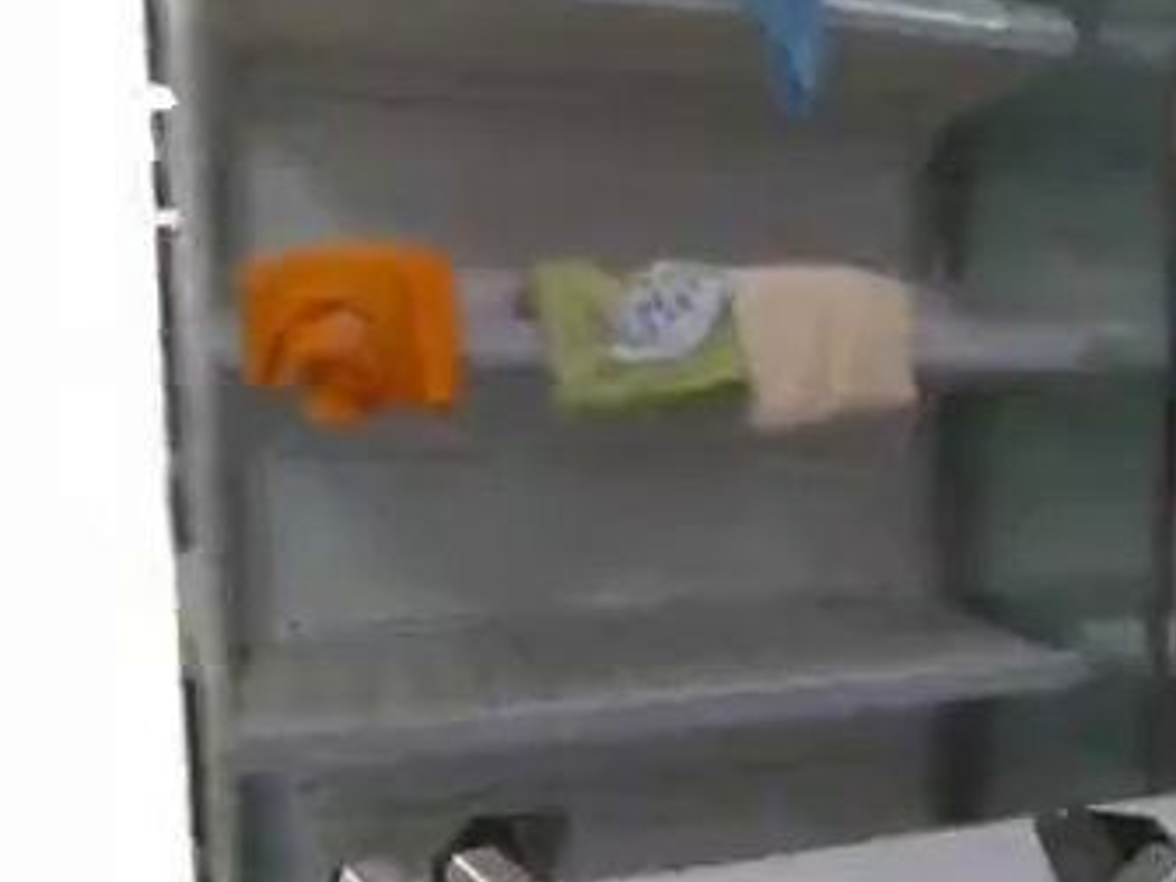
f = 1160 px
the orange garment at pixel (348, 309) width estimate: 0.179 m.
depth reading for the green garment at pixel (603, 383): 1.076 m.
